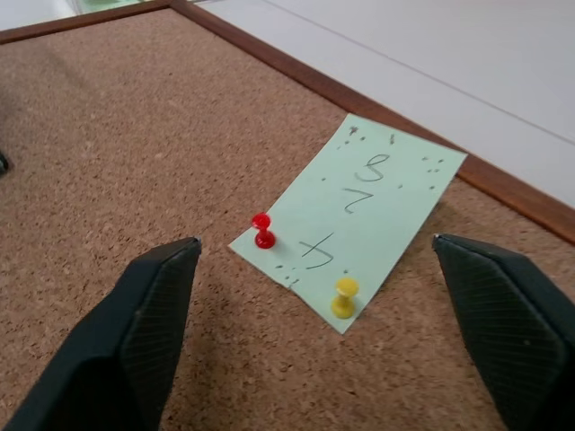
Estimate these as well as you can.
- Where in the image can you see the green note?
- (358, 211)
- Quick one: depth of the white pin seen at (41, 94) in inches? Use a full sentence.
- I'd need a view that shows the white pin, and this one doesn't.
